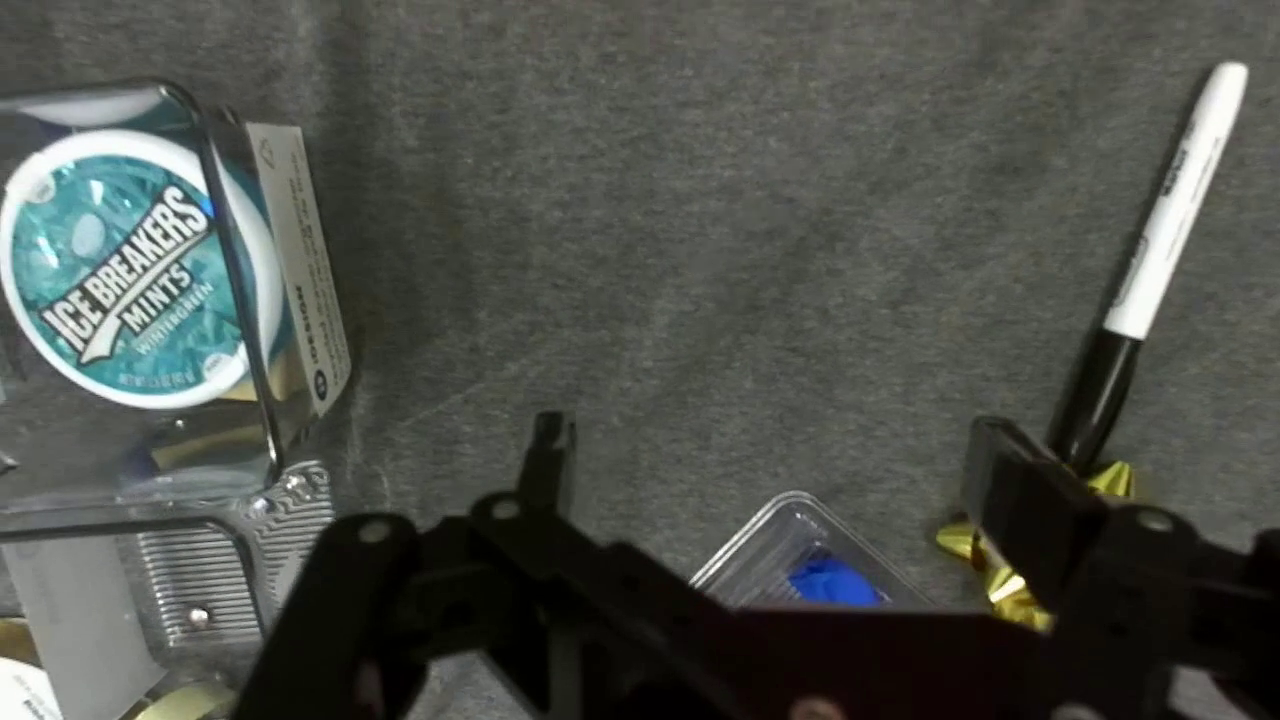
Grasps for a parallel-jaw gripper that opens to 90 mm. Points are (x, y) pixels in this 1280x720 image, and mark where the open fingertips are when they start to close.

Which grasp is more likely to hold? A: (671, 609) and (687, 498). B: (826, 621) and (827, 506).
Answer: B

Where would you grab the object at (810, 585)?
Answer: [[823, 607], [830, 523]]

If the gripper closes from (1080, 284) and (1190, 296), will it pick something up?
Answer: Yes

